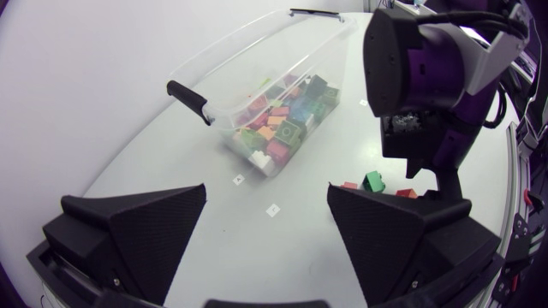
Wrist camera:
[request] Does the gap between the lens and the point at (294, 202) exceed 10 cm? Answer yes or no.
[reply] yes
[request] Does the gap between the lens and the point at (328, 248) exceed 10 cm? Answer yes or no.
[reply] yes
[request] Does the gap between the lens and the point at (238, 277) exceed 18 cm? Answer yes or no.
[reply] yes
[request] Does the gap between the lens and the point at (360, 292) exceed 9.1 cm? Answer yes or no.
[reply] yes
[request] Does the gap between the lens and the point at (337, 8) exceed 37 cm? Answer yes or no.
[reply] yes
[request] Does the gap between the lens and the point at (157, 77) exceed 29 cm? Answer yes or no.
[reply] yes
